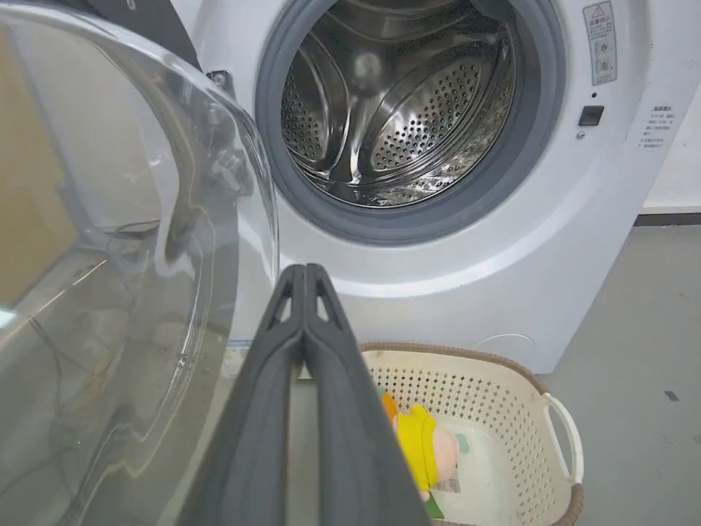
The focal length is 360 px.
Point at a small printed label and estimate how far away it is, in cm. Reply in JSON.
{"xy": [660, 123], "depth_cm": 37.5}
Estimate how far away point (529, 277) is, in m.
0.509
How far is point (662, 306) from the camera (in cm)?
78.8
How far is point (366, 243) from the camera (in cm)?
50.9
